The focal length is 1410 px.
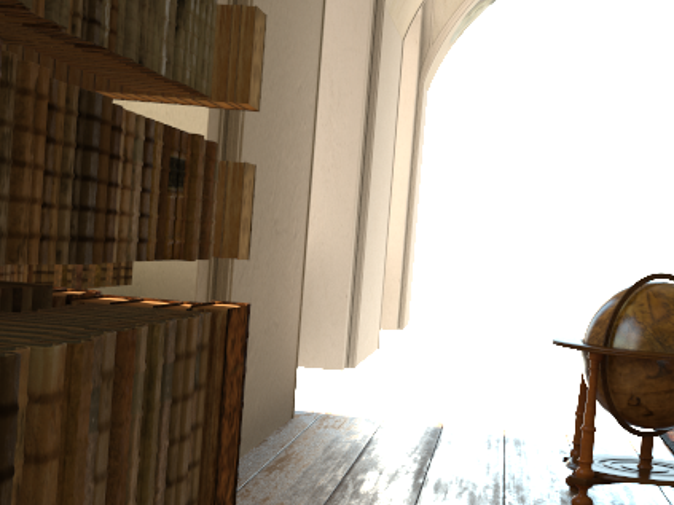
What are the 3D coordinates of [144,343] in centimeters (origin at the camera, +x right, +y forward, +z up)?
(-41, 303, -19)

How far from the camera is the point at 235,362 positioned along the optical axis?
3912mm

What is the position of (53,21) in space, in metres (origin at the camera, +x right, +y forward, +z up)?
(-0.49, 2.51, 0.40)

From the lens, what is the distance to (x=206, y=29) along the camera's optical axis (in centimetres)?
361

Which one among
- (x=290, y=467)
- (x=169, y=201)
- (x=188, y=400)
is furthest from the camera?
(x=290, y=467)

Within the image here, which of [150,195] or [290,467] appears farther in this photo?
[290,467]

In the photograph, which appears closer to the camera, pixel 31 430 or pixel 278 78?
pixel 31 430

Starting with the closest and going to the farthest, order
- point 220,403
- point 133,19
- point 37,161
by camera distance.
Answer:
point 37,161
point 133,19
point 220,403

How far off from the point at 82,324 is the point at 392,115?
619 inches

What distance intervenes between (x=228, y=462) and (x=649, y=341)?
4.67 metres

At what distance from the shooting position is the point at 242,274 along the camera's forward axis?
29.0 feet

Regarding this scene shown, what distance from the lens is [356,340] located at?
16.2 m

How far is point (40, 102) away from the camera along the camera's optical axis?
2.30 meters

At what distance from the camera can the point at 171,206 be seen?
3184mm

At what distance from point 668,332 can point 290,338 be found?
3.76 meters

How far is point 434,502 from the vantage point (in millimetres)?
8140

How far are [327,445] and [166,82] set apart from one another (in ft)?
22.7

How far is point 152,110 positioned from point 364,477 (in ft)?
8.67

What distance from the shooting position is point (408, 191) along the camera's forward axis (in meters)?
23.9

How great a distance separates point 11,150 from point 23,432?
476 mm

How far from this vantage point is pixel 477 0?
78.2 ft

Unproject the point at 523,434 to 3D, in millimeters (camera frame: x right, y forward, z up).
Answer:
(1541, 11543, -1501)
